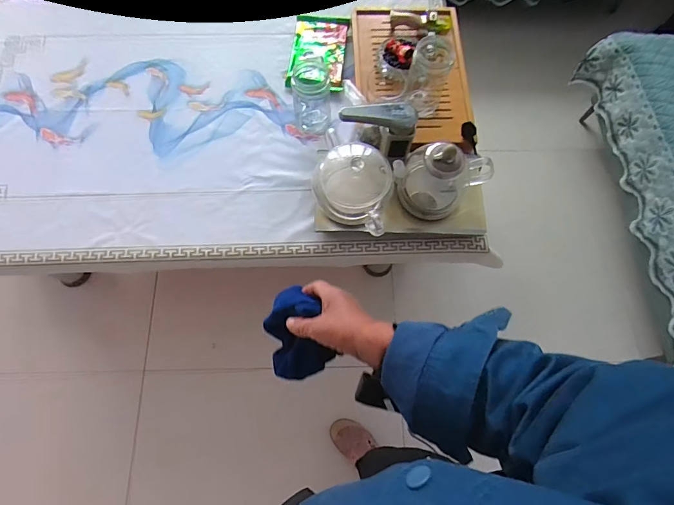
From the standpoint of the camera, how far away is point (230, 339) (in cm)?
129.9

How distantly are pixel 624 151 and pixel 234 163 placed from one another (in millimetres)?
1199

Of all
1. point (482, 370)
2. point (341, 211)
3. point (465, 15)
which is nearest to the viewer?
point (482, 370)

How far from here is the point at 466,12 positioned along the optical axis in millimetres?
1945

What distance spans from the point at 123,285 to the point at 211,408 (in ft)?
1.643

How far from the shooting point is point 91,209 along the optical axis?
0.909 m

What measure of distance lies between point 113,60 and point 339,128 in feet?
2.036

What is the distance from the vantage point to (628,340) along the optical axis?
1344 millimetres

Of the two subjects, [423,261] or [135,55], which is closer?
[135,55]

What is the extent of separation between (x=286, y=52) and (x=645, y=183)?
1.102 m

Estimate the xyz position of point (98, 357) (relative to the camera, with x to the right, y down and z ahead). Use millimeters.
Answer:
(-768, 338, 1286)

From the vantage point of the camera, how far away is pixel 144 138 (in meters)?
0.958

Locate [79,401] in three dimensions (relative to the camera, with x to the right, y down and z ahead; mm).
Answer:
(-828, 480, 1281)

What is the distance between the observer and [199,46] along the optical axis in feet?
3.465

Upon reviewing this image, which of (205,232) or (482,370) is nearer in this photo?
(482,370)

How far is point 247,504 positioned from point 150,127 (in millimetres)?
1120

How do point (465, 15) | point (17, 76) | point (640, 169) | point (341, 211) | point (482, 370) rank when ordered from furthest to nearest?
point (465, 15) → point (640, 169) → point (17, 76) → point (341, 211) → point (482, 370)

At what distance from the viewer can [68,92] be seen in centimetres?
99.2

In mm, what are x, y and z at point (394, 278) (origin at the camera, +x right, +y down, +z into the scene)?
(190, 86, 1311)

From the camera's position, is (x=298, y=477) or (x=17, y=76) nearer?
(x=17, y=76)

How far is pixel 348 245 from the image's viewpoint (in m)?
0.879

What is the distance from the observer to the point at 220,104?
39.19 inches

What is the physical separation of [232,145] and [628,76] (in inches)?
47.68
